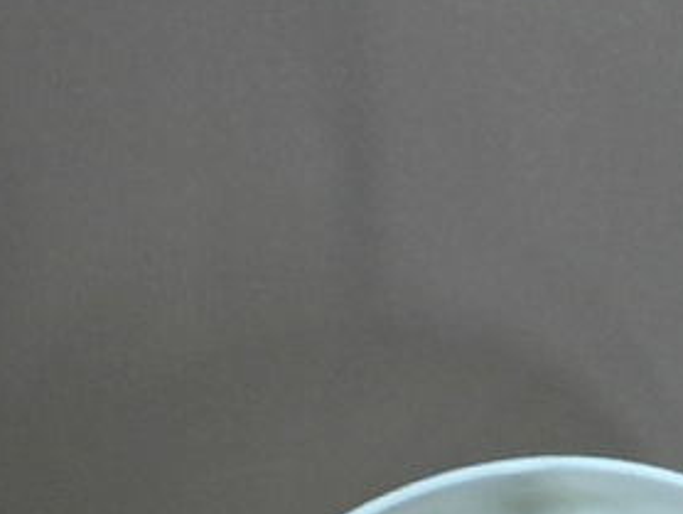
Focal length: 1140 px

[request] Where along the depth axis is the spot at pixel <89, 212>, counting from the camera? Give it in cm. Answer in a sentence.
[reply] The depth is 19.3 cm.
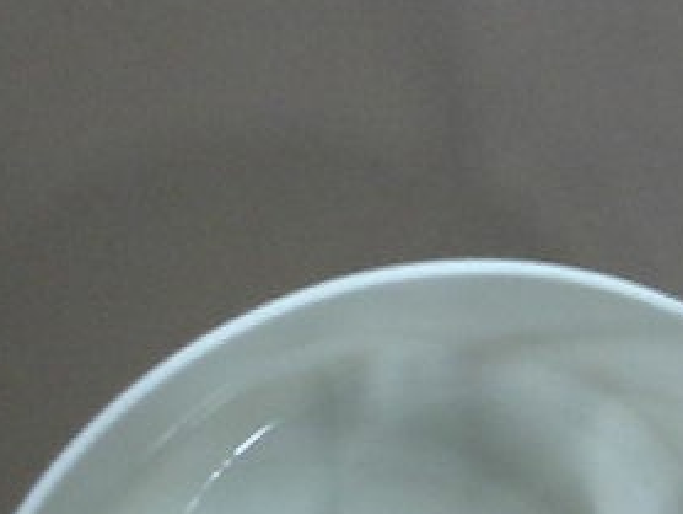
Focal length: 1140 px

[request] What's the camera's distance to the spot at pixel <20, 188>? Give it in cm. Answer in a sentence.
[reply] That's 17.1 cm.
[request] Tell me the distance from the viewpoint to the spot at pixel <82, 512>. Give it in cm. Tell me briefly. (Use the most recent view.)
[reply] 13.9 cm.
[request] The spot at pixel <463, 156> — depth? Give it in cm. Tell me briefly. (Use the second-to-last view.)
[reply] 19.8 cm.
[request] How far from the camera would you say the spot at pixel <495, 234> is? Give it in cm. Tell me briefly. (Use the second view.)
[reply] Somewhere near 17.4 cm.
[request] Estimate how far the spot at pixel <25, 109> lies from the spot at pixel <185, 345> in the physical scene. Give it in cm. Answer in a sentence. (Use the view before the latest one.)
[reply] My estimate is 4.7 cm.
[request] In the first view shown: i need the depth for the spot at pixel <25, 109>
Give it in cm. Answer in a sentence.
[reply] The depth is 19.3 cm.
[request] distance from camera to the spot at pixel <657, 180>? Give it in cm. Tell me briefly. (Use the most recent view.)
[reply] Roughly 17.6 cm from the viewpoint.
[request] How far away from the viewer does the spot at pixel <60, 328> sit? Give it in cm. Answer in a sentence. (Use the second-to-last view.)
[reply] It's roughly 19.2 cm from the lens.
